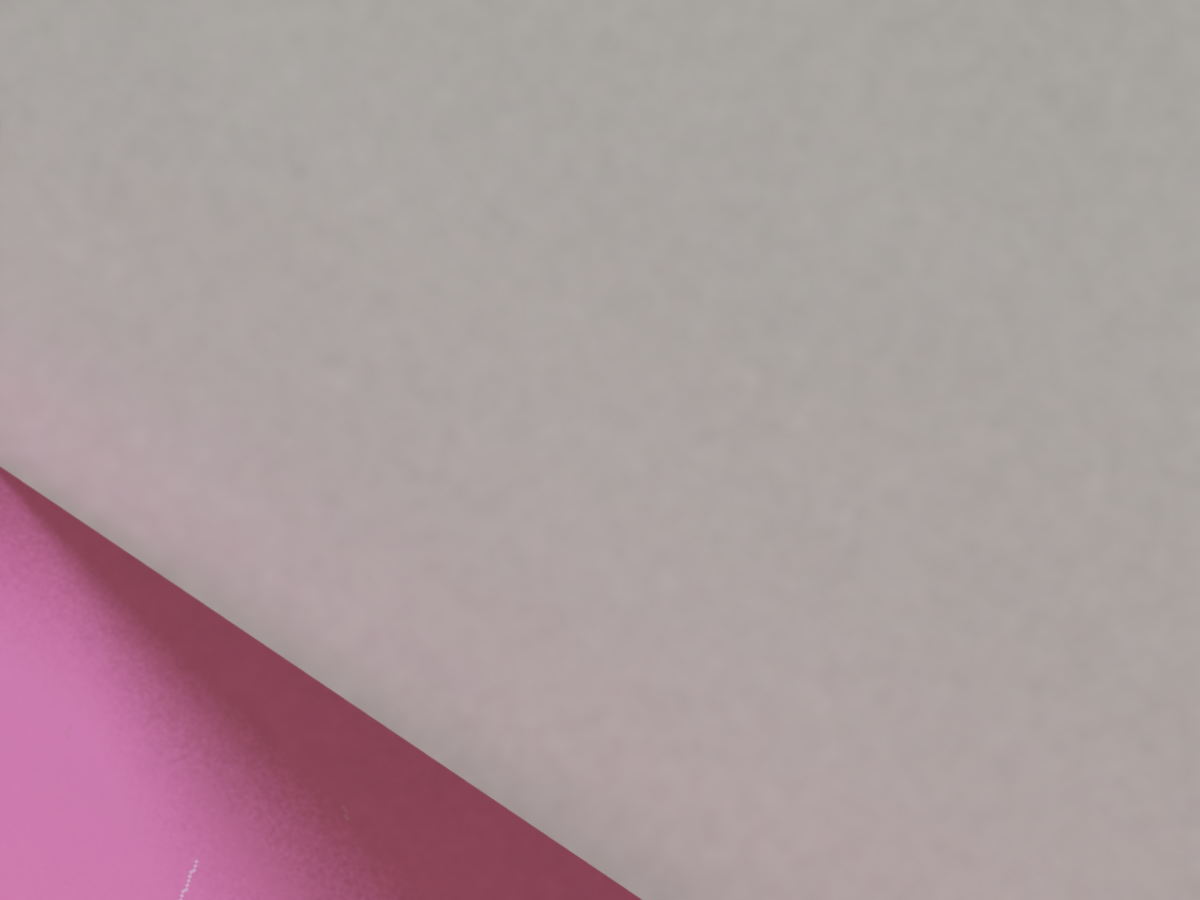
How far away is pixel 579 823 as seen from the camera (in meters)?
0.39

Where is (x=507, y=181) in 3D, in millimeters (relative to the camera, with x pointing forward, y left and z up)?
(286, 9, 27)

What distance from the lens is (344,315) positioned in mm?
328

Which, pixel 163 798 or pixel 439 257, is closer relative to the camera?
pixel 439 257

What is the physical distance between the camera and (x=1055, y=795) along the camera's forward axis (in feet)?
1.00

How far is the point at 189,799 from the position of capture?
40.4 centimetres

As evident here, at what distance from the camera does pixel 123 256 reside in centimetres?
35.4

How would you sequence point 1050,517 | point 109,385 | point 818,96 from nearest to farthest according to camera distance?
1. point 818,96
2. point 1050,517
3. point 109,385

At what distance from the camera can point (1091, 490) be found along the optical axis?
0.26 meters

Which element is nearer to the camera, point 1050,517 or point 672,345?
point 1050,517

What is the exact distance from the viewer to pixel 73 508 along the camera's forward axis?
42.7cm

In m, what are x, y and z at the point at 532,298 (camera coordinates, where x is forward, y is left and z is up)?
(0.299, 0.007, 0.016)

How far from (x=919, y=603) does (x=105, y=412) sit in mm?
142

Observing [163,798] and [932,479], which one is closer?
[932,479]

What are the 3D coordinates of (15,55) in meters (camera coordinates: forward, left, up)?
(0.333, 0.067, 0.045)

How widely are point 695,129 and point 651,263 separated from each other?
0.077 feet

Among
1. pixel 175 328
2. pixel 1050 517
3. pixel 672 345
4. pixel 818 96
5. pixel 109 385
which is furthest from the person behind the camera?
pixel 109 385

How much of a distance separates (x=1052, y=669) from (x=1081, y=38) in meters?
0.09

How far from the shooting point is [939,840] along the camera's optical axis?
1.079ft

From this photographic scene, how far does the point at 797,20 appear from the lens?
9.43 inches

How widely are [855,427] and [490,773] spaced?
0.444ft

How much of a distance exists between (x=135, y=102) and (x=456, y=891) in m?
0.13

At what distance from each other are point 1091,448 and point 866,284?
0.081 feet
